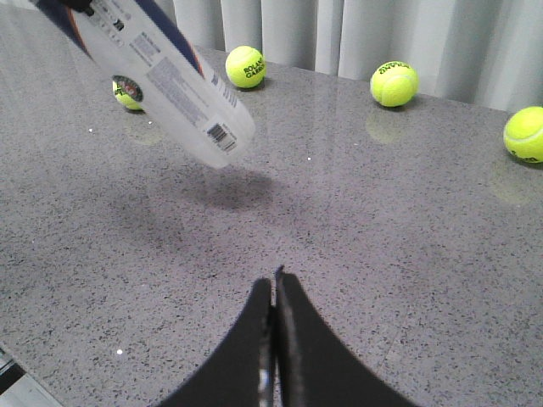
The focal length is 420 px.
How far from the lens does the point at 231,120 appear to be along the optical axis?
0.39m

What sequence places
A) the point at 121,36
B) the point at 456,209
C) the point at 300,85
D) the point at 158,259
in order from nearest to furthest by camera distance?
the point at 121,36, the point at 158,259, the point at 456,209, the point at 300,85

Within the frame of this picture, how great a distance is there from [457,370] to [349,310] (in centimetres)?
8.9

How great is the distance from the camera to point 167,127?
380 mm

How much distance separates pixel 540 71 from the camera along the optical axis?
58.2 centimetres

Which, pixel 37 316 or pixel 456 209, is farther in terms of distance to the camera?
pixel 456 209

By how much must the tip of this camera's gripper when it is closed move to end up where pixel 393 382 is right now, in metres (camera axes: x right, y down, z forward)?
(0.087, 0.105, 0.189)

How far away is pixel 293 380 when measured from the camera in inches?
2.84

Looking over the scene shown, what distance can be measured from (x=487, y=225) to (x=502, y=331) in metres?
0.13

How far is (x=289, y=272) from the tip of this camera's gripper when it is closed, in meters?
0.28

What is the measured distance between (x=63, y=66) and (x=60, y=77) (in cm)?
6.2

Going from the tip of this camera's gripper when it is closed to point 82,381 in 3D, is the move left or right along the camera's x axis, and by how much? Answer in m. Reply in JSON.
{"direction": "left", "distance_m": 0.142}

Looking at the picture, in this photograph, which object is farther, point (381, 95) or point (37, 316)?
point (381, 95)

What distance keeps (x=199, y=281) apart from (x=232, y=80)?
1.354 feet

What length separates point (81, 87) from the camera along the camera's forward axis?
74.8 cm

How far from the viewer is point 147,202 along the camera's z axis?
483mm

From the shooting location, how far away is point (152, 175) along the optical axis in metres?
0.53

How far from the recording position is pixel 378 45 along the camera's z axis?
2.263ft

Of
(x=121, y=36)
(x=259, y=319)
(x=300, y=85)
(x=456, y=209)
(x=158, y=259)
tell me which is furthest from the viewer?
(x=300, y=85)

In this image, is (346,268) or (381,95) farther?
(381,95)

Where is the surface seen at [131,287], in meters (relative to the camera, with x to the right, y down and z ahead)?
(-0.126, 0.086, 0.386)

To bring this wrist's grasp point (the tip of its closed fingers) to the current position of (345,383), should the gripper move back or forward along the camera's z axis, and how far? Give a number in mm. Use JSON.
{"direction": "back", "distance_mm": 50}

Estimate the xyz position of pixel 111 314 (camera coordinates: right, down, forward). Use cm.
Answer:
(-13.5, 10.4, 36.3)

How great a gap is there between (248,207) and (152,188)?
4.89 inches

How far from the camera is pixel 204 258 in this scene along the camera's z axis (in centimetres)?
41.0

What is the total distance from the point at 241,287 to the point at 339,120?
335mm

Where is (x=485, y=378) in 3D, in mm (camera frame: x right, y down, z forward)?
(157, 134, 306)
